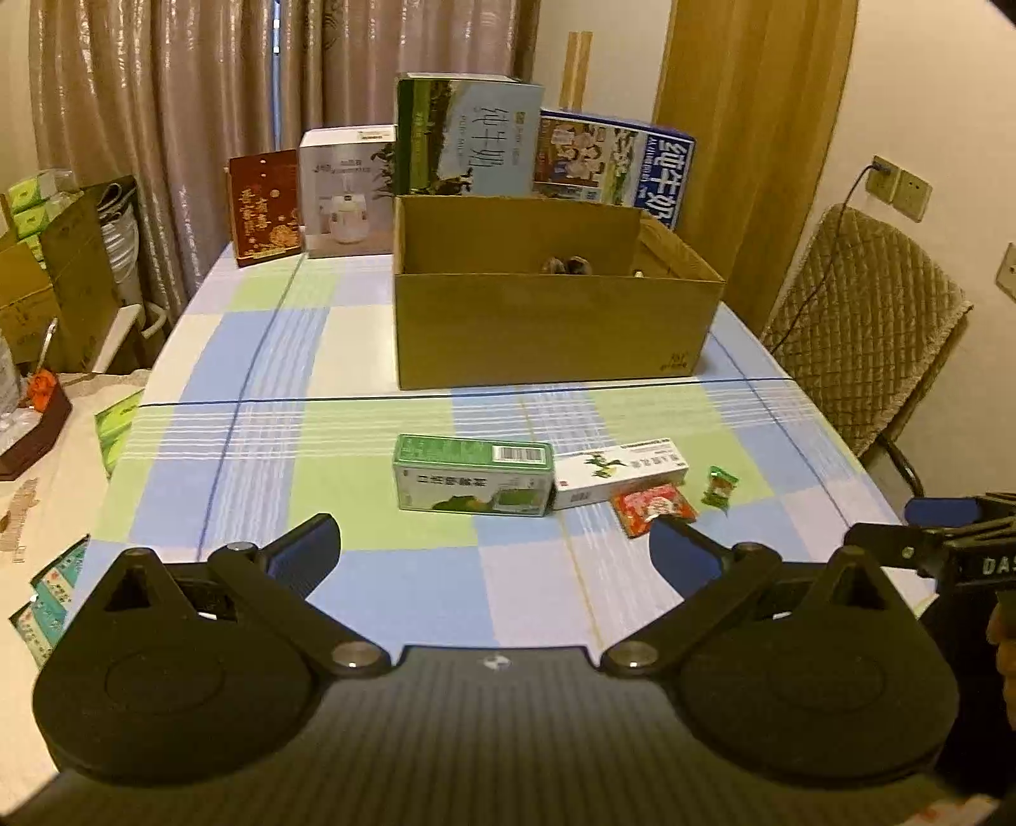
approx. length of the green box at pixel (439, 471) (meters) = 0.116
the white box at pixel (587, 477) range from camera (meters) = 0.376
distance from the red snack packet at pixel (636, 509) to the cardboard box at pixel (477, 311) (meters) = 0.221
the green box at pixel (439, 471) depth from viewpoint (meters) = 0.338
